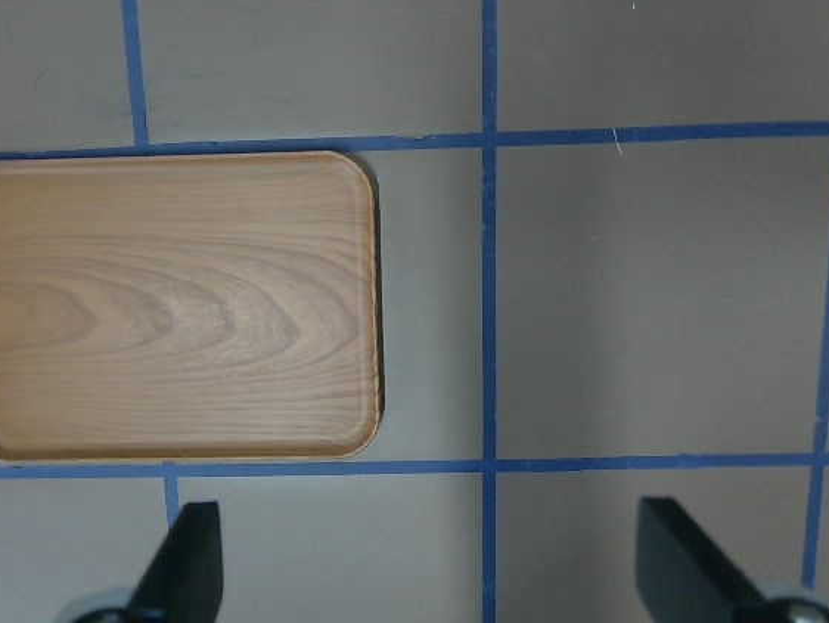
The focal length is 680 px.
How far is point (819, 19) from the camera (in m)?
0.456
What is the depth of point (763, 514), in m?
0.515
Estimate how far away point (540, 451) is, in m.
0.512
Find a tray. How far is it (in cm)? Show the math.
Pixel: (176, 306)
Opposite edges: (155, 158), (164, 456)
Size in pixels = sqrt((164 - 155)^2 + (456 - 158)^2) = 298 px
Physical size ≈ 22.4 cm
Distance = focal length * physical size / size in pixels = 680 * 22.4 / 298 = 51.1 cm
